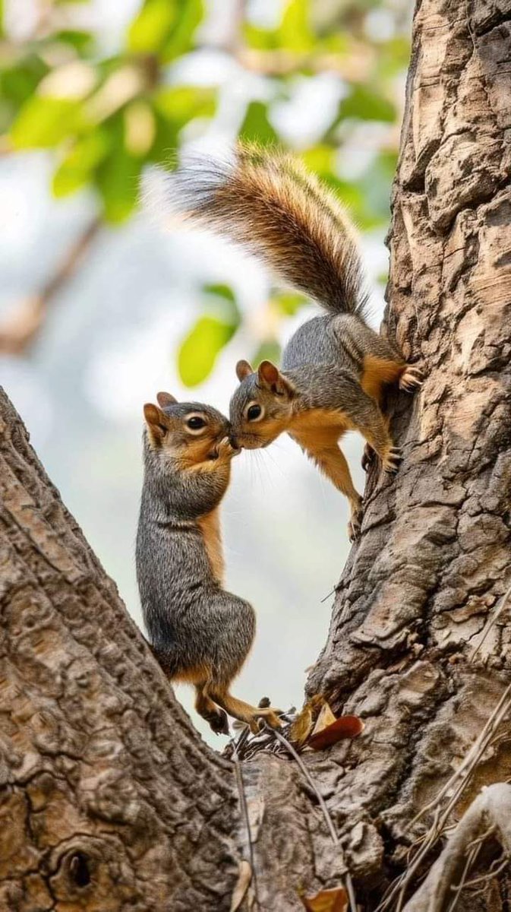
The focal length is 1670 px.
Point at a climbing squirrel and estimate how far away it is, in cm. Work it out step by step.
Pixel: (325, 342)
Edge pixels: (241, 145), (358, 533)
Span in the image = sqrt((358 - 241)^2 + (533 - 145)^2) = 405 px
Real span ≈ 27.0 cm
Distance from the camera = focal length * real span / span in the image = 1670 * 27.0 / 405 = 111.3 cm
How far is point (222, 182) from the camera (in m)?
1.087
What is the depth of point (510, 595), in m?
0.873
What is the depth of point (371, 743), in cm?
86.4
